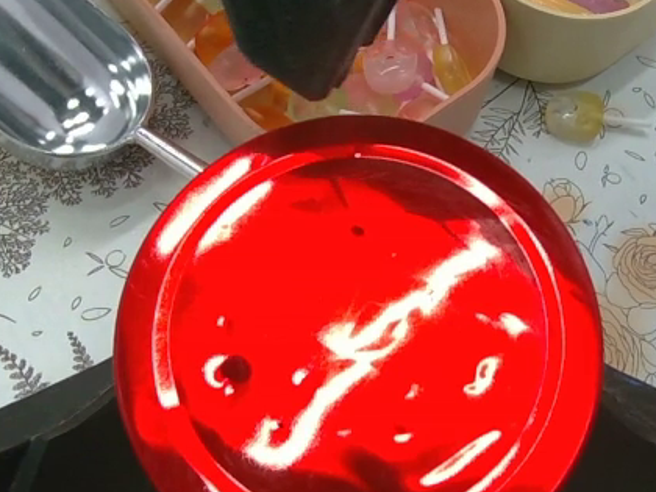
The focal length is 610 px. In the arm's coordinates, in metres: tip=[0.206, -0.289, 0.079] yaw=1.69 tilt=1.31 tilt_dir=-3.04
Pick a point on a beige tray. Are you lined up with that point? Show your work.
Beige tray: pixel (591, 42)
Where the gripper would land if lowered straight down: (361, 332)
Offset right in the image ≈ 0.083 m
Offset up in the image ≈ 0.118 m
Image right, in the arm's axes = (cos(yaw), sin(yaw)) = (cos(1.69), sin(1.69)) = (-0.119, 0.993)
Image up, in the arm's axes = (-sin(yaw), cos(yaw)) = (-0.993, -0.119)
Move = offset right × image right + offset up × image up = 0.083 × (-0.119, 0.993) + 0.118 × (-0.993, -0.119) = (-0.127, 0.068) m
New position = tip + move = (0.206, -0.289) + (-0.127, 0.068) = (0.079, -0.221) m
Distance to move = √((-0.127)² + 0.068²) = 0.144 m
Lined up (within 0.02 m)? 0.144 ≥ 0.02, so no
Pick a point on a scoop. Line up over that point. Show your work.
Scoop: pixel (13, 42)
Where the gripper would land if lowered straight down: (361, 332)
Offset right in the image ≈ -0.122 m
Offset up in the image ≈ 0.110 m
Image right, in the arm's axes = (cos(yaw), sin(yaw)) = (cos(1.69), sin(1.69)) = (-0.119, 0.993)
Image up, in the arm's axes = (-sin(yaw), cos(yaw)) = (-0.993, -0.119)
Move = offset right × image right + offset up × image up = -0.122 × (-0.119, 0.993) + 0.110 × (-0.993, -0.119) = (-0.095, -0.134) m
New position = tip + move = (0.206, -0.289) + (-0.095, -0.134) = (0.111, -0.423) m
Distance to move = √((-0.095)² + (-0.134)²) = 0.164 m
Lined up before the move (within 0.02 m)? 0.164 ≥ 0.02, so no
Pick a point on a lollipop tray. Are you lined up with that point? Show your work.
Lollipop tray: pixel (488, 32)
Where the gripper would land if lowered straight down: (361, 332)
Offset right in the image ≈ 0.045 m
Offset up in the image ≈ 0.121 m
Image right, in the arm's axes = (cos(yaw), sin(yaw)) = (cos(1.69), sin(1.69)) = (-0.119, 0.993)
Image up, in the arm's axes = (-sin(yaw), cos(yaw)) = (-0.993, -0.119)
Move = offset right × image right + offset up × image up = 0.045 × (-0.119, 0.993) + 0.121 × (-0.993, -0.119) = (-0.126, 0.030) m
New position = tip + move = (0.206, -0.289) + (-0.126, 0.030) = (0.080, -0.259) m
Distance to move = √((-0.126)² + 0.030²) = 0.130 m
Lined up (within 0.02 m)? 0.130 ≥ 0.02, so no
